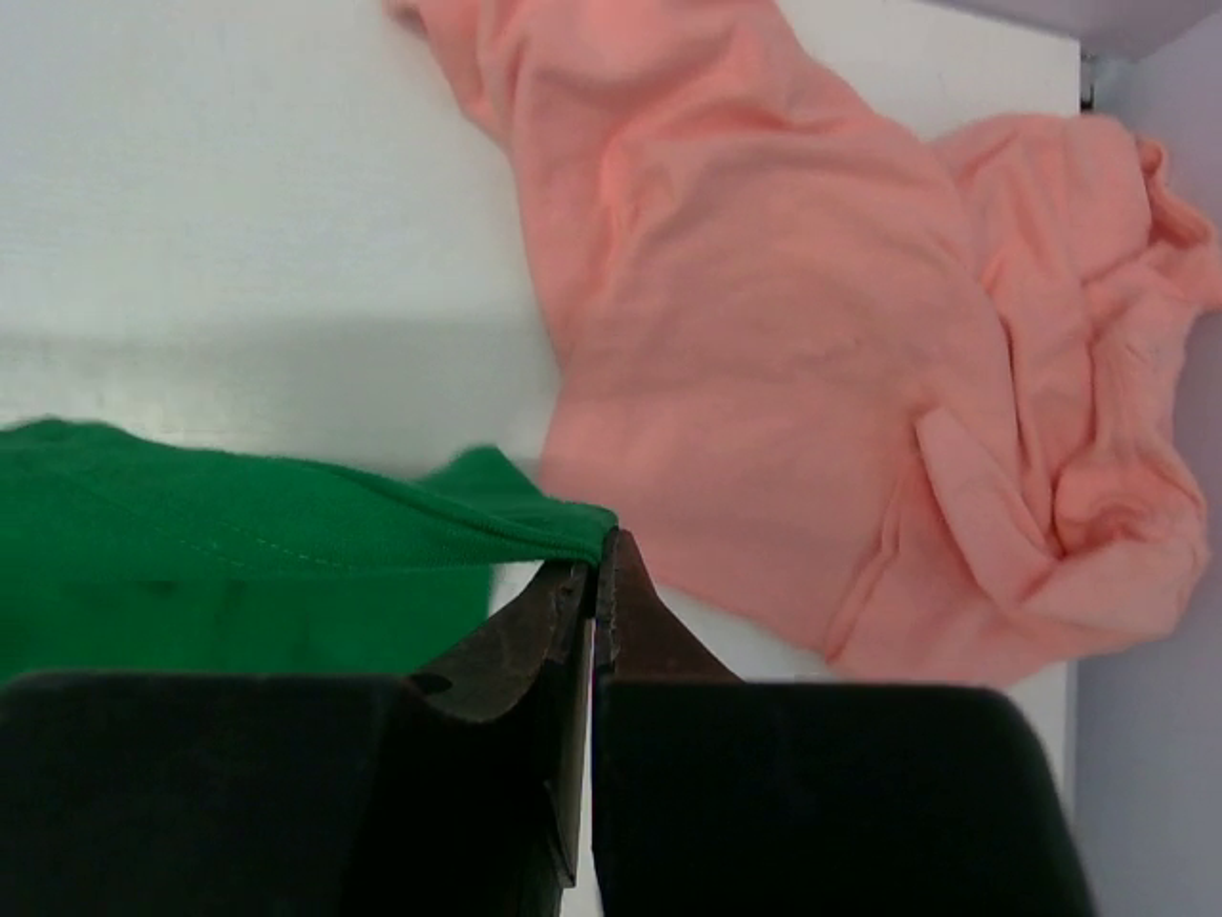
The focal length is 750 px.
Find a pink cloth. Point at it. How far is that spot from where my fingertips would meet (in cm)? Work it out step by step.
Where the fingertips would meet: at (599, 547), depth ≈ 14.9 cm
Pink cloth: at (871, 362), depth ≈ 33.9 cm
Ahead = object depth - fingertip depth = 33.9 - 14.9 = 19.0 cm
Right of the fingertips ≈ 11.6 cm
Down from the fingertips ≈ -6.0 cm
Straight-line distance = √(ahead² + right² + down²) = √(19.0² + 11.6² + (-6.0)²) = 23.1 cm
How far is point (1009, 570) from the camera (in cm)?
34.1
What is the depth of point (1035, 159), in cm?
34.7
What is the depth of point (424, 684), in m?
0.075
